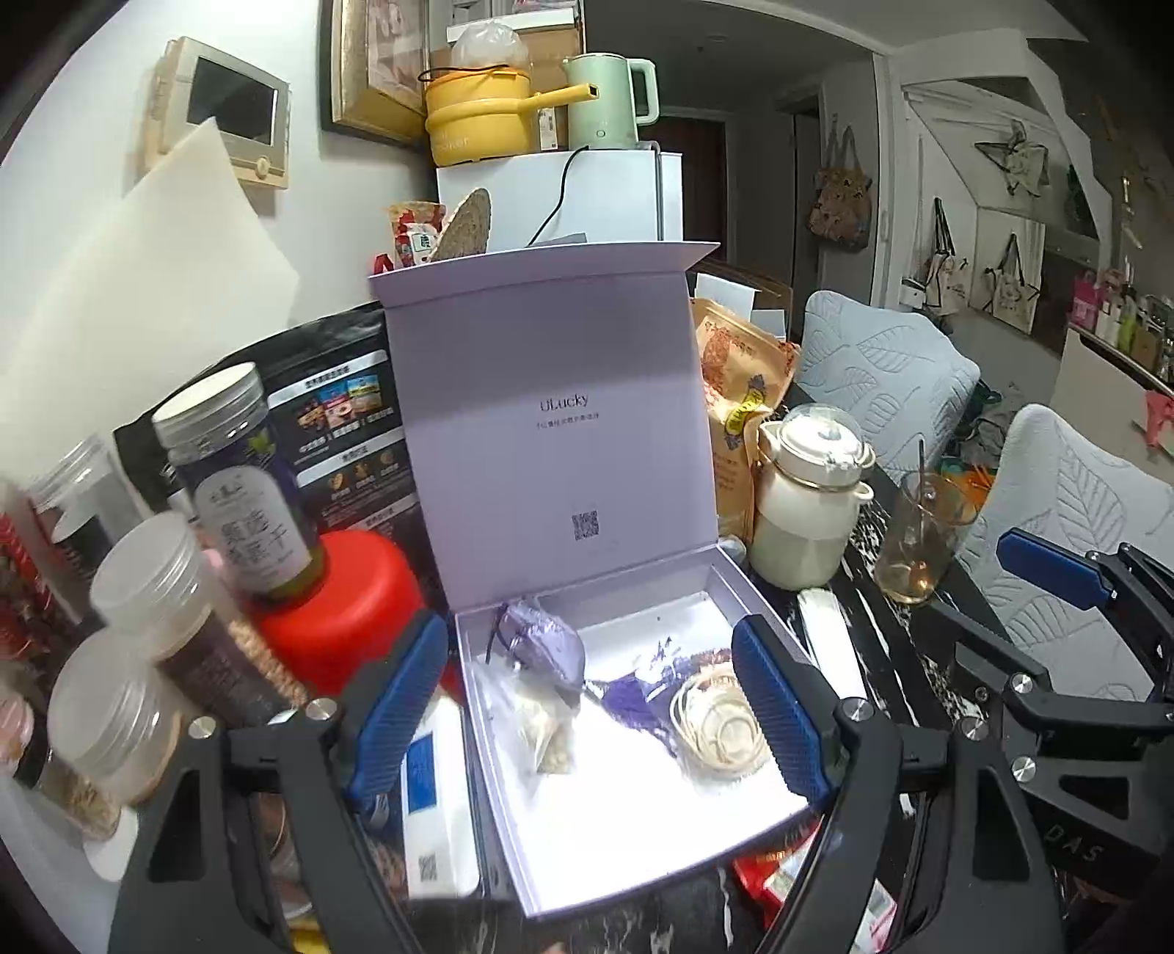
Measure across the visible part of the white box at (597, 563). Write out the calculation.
Real span ≈ 21.7 cm
Endpoints: (448, 598), (715, 537)
Span in pixels = √((715 - 448)² + (598 - 537)²) = 274 px
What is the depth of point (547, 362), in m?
0.297
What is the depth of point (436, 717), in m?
0.214
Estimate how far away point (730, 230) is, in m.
3.087
